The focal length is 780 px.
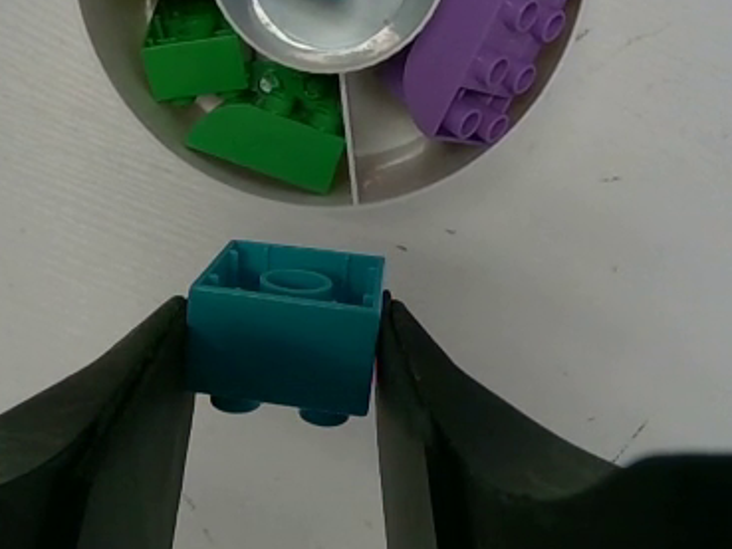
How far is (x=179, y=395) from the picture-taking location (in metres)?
0.127

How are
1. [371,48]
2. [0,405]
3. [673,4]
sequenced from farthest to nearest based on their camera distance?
[0,405]
[673,4]
[371,48]

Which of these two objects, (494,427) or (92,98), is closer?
(494,427)

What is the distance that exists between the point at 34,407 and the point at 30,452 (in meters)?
0.017

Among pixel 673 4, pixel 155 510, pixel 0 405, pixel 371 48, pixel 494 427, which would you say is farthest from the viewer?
pixel 0 405

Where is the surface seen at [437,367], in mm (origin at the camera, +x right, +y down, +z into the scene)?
(10, 13, 108)

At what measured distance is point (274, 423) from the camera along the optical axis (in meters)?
0.365

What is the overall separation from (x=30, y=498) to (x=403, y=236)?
0.281 meters

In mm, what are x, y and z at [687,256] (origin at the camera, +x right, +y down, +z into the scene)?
(139, -8, 344)

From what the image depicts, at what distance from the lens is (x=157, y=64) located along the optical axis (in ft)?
0.791

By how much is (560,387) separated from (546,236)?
7.3 centimetres

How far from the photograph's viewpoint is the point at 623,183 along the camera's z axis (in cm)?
33.3

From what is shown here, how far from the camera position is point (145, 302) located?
13.53 inches

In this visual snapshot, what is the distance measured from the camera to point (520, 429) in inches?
3.47

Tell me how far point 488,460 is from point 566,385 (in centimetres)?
29.9

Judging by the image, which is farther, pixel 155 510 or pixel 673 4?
pixel 673 4

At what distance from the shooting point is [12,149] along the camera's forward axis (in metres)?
0.319

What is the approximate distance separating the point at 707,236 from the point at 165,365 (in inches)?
11.38

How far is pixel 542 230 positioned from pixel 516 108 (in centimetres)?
11.5

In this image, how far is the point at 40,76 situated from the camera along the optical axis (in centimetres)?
31.0

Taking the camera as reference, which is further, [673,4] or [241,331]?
[673,4]

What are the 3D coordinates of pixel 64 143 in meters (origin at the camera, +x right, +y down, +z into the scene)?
(-0.128, -0.055, 0.319)

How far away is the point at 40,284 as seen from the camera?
0.339 metres
